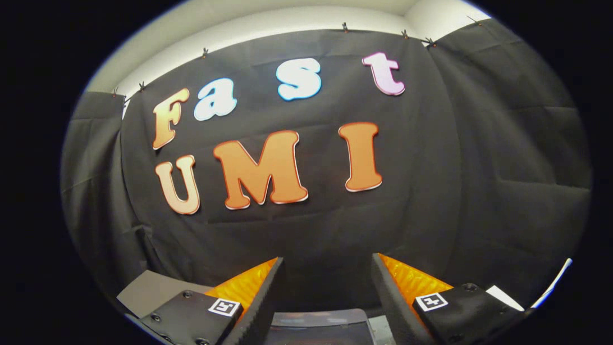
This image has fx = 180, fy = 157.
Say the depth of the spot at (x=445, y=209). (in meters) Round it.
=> 0.77 m
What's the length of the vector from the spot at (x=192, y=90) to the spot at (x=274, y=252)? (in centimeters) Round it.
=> 104 cm
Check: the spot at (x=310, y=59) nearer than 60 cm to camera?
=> Nope
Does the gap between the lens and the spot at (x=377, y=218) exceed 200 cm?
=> Nope
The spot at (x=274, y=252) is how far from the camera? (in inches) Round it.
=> 30 in
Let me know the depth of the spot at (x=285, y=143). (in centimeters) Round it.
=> 73 cm
